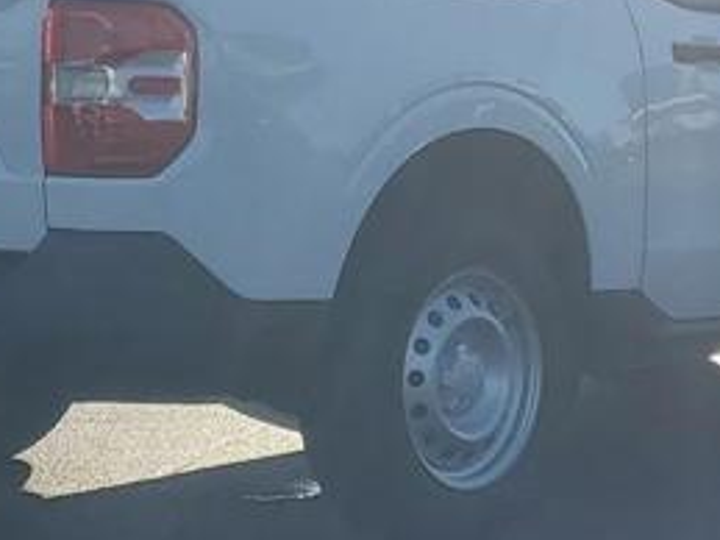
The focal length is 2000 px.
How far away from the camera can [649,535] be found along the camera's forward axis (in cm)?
556

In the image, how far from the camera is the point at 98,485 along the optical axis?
6172 mm

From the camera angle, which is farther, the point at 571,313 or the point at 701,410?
the point at 701,410

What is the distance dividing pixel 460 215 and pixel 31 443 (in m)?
2.00

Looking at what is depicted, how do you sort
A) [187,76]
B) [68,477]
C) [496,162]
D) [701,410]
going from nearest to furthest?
[187,76]
[496,162]
[68,477]
[701,410]

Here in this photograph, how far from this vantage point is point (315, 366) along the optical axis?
4.80m

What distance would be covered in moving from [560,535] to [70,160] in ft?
6.36

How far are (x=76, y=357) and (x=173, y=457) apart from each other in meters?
2.21

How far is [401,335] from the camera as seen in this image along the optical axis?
498cm

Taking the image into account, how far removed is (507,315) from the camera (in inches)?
213

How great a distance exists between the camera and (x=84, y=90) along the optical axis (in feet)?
14.3

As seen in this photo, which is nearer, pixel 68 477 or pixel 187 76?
pixel 187 76

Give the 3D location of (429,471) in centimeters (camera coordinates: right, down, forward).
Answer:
(18, 51, 517)

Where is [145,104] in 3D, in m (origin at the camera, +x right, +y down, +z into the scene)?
(-0.47, -0.36, 4.37)

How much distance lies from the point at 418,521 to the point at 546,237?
0.87m

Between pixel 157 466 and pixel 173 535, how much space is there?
35.6 inches

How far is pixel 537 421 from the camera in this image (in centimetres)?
546

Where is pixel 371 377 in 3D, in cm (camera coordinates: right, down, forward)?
(3, 26, 492)

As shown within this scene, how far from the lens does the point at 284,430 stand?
7.03m

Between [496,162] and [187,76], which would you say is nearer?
[187,76]

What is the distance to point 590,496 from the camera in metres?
6.04

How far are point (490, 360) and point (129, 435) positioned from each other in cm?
191

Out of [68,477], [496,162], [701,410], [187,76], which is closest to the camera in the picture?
[187,76]
